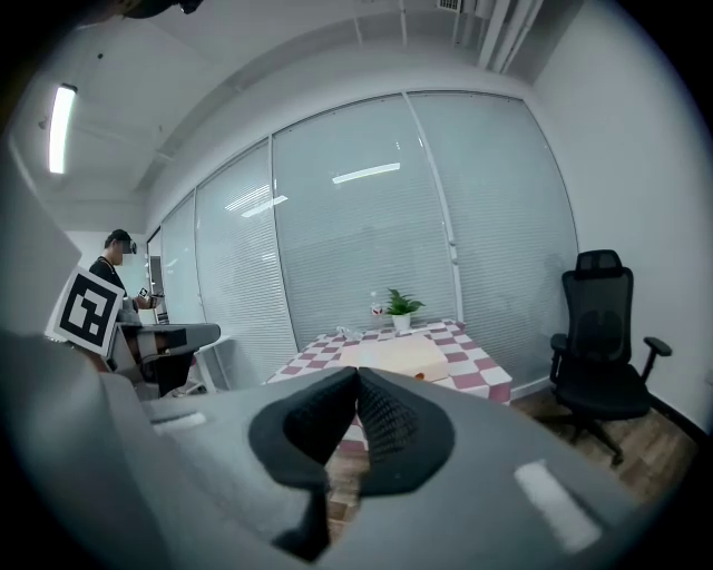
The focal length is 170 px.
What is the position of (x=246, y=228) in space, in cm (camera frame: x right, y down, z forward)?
(-86.7, -42.8, 113.9)

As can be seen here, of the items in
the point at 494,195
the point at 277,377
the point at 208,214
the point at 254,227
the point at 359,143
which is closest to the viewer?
the point at 277,377

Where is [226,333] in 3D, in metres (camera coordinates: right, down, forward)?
(-1.204, 0.459, 1.281)

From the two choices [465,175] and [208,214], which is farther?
[208,214]

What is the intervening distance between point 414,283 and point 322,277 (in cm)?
56.4

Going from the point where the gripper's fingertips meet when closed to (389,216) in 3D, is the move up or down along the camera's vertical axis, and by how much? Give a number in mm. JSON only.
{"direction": "up", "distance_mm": 445}

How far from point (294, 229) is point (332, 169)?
0.474 metres

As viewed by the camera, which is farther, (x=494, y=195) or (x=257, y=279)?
(x=257, y=279)

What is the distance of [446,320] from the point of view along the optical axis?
2.905 ft

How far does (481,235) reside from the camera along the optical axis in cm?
82.6

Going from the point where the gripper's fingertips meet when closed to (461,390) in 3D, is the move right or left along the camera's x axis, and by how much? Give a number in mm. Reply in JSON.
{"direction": "right", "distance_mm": 272}

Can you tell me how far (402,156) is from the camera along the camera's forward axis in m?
0.880

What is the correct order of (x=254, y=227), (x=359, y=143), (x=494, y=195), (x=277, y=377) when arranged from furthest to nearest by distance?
(x=254, y=227), (x=359, y=143), (x=494, y=195), (x=277, y=377)

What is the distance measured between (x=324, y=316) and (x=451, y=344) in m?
0.751

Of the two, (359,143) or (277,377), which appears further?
(359,143)

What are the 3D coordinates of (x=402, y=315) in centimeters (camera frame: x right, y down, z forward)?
(23.1, 16.5, 84.0)

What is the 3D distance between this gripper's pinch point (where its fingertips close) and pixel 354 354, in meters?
0.495

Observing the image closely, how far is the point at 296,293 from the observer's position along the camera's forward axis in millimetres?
1092

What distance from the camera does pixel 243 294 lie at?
3.911 ft

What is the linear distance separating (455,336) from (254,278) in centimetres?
133.1

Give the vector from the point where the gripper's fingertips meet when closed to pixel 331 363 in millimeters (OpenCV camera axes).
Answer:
(-101, 275, 538)

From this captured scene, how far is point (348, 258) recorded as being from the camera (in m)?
1.004

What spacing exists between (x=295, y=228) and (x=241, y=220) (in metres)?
0.546

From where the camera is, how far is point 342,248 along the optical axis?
1005mm

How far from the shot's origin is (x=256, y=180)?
43.11 inches

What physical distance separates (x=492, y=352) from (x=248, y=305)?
1.769m

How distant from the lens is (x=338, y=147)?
0.956m
